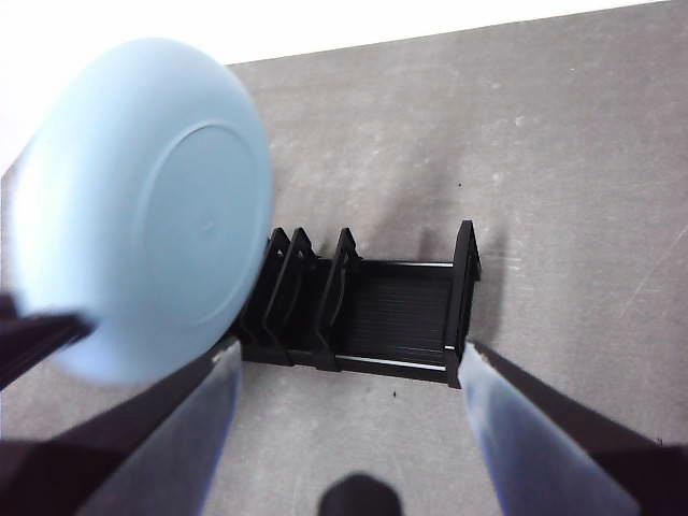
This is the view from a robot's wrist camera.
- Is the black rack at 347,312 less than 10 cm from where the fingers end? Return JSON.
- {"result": false}
